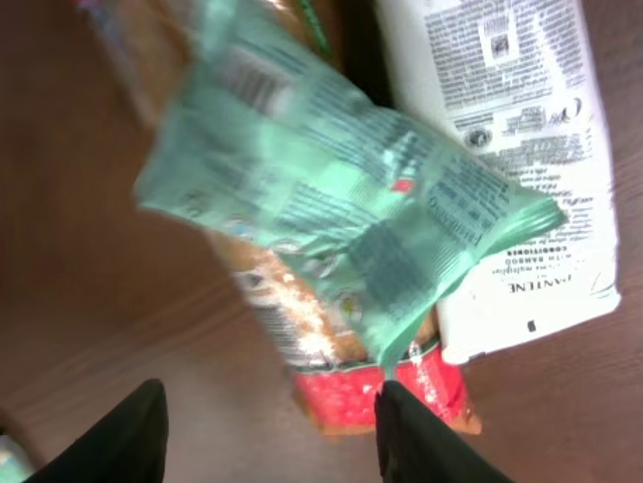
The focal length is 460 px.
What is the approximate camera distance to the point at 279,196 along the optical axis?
0.488 ft

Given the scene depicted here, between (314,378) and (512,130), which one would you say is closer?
(512,130)

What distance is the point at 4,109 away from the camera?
9.21 inches

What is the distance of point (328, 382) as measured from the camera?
22.3 cm

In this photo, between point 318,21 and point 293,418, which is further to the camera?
point 293,418

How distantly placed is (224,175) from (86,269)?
0.174 metres

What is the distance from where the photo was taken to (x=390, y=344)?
0.518 feet

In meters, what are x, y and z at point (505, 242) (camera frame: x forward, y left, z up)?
(0.156, -0.059, 0.000)

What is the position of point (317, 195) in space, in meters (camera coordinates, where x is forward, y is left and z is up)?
(0.146, 0.002, 0.015)

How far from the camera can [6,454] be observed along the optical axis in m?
0.388

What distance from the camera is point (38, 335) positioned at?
32.0 centimetres

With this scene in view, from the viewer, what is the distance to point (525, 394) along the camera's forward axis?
0.240 metres

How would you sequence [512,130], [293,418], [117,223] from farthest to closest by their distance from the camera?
1. [293,418]
2. [117,223]
3. [512,130]

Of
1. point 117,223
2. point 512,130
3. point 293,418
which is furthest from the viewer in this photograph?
point 293,418

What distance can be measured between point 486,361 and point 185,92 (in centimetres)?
18.8

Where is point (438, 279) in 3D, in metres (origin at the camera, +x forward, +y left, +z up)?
(0.144, -0.035, -0.012)

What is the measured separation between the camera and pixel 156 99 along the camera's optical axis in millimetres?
163

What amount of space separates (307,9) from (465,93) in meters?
0.062

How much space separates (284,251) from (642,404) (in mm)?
187

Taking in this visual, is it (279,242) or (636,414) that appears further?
(636,414)

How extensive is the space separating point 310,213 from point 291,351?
3.68 inches

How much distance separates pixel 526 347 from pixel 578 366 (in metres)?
0.024

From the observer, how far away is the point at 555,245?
0.171 meters
